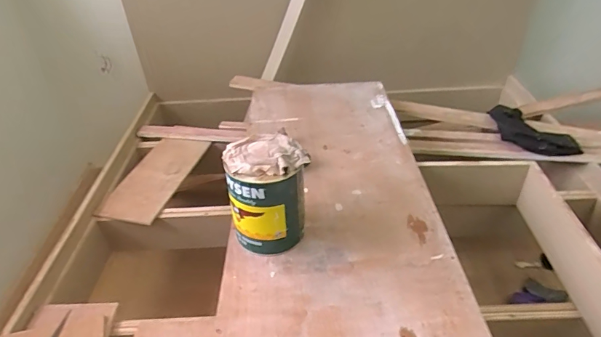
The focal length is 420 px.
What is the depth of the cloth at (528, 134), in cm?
141.2
